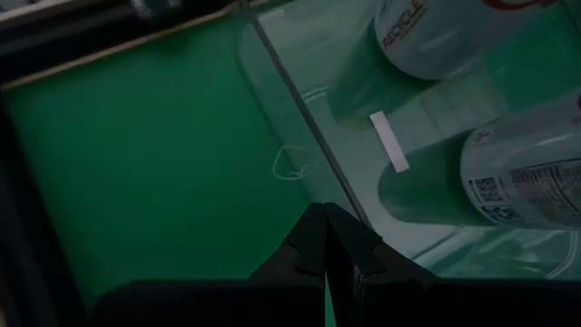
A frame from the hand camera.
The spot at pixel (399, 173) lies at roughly 185 mm from the camera.
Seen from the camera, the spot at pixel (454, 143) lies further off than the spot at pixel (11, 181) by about 49 mm.
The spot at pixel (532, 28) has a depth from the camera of 220 mm.
